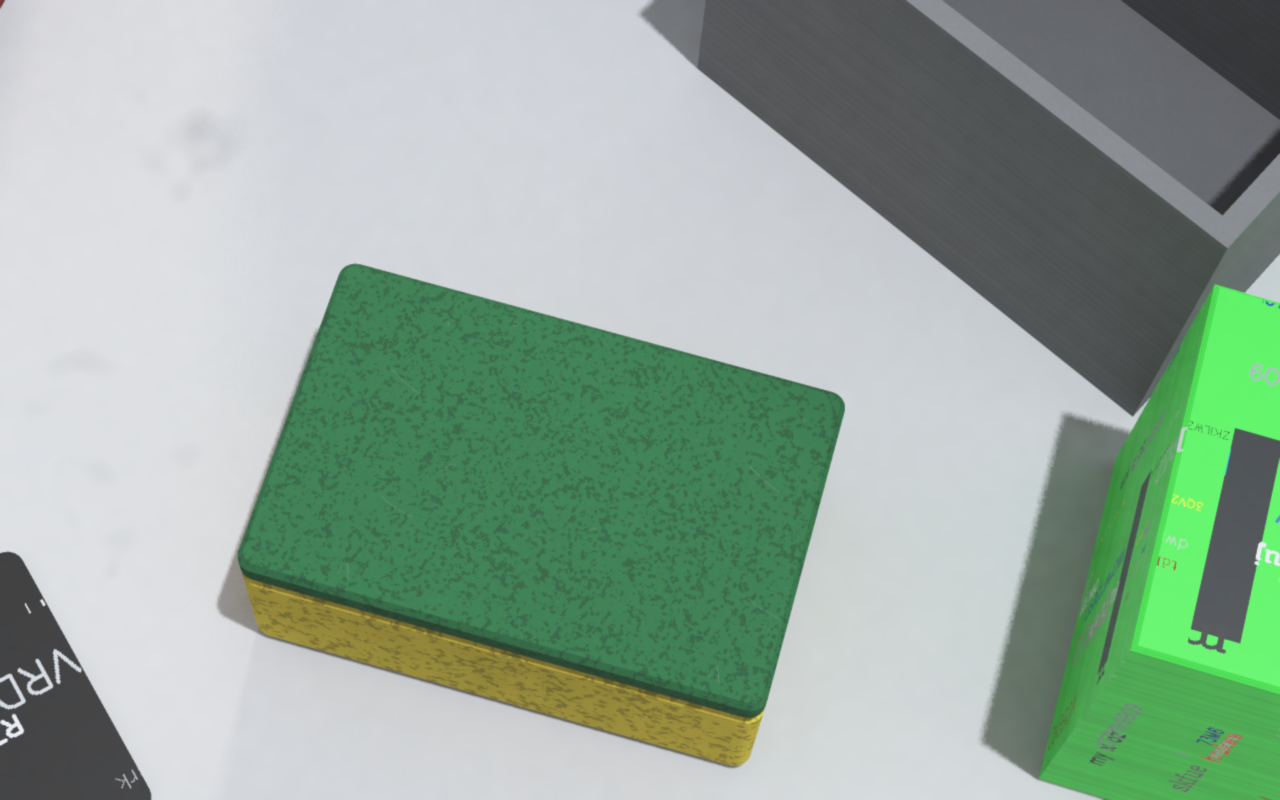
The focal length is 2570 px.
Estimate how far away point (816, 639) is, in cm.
45.0
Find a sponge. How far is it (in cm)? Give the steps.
Pixel: (540, 512)
Edge pixels: (279, 438), (798, 583)
Apparent size = sqrt((798 - 279)^2 + (583 - 438)^2) = 539 px
Physical size: about 8.8 cm
Depth = focal length * physical size / apparent size = 2570 * 8.8 / 539 = 42.0 cm
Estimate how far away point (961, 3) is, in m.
0.499
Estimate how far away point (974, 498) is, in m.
0.462
